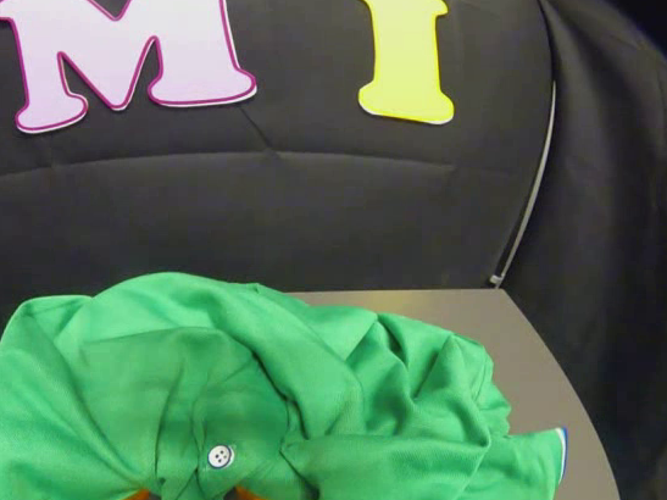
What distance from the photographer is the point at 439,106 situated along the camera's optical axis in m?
0.635

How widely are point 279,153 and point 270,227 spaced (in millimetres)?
148

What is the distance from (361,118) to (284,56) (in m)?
0.161

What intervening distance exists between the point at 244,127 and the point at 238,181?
102 mm

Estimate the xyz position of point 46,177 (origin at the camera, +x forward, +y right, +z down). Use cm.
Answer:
(51.3, -43.5, -16.0)

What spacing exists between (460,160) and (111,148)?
23.05 inches

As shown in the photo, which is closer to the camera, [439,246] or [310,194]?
[310,194]

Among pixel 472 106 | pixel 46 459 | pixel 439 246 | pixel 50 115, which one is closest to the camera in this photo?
pixel 46 459

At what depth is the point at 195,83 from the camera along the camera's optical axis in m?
0.526

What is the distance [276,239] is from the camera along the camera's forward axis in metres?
0.692

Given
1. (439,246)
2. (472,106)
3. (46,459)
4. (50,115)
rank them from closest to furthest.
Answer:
(46,459) < (50,115) < (472,106) < (439,246)

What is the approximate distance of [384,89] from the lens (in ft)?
1.974

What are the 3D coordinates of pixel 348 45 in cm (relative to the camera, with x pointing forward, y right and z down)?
(55.1, 5.5, -36.6)

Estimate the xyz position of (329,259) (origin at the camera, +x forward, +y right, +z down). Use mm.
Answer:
(741, -6, 19)

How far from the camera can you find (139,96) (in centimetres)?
50.9

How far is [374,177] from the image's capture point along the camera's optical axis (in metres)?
0.680

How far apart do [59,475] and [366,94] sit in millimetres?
651

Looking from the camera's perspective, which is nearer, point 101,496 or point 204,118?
point 101,496

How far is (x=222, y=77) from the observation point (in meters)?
0.533

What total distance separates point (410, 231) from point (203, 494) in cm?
68.6

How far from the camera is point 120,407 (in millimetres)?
128

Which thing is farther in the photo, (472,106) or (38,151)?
(472,106)

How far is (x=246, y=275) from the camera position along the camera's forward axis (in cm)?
71.2
